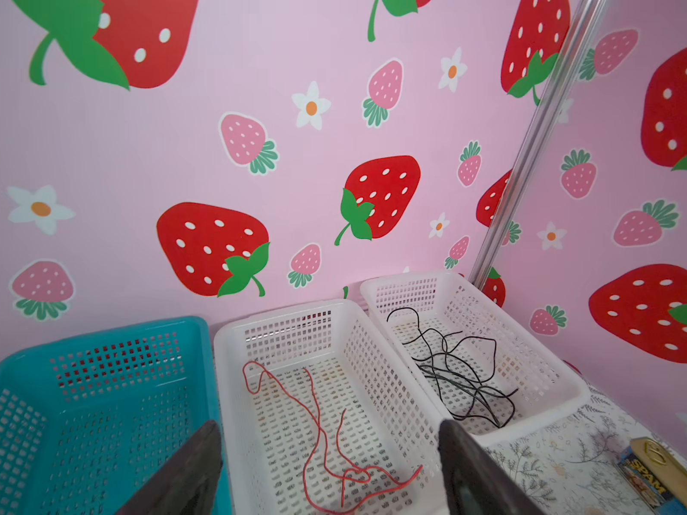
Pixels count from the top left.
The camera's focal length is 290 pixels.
- Distance between pixel (664,234) and pixel (598,264) please
Report lengths in mm.
= 109
- Distance between pixel (129,93) and pixel (178,182) please
Report lengths in mm.
= 112
- Distance between pixel (386,313) and pixel (423,362) please
Report lengths in mm.
= 129
- what is distance of pixel (598,264) to the camera
Report lengths in mm.
= 630
- Is the distance from the camera to pixel (113,27) smaller than the distance from the camera to pixel (386,313)?
= yes
- what is distance of pixel (664,234) to the camera
Report lengths in mm.
= 541
- Of pixel (423,362) and pixel (129,93), is the latter farther from the camera?
= no
- Guess how far pixel (178,182) is from the lens. Report lengths in mm.
= 424
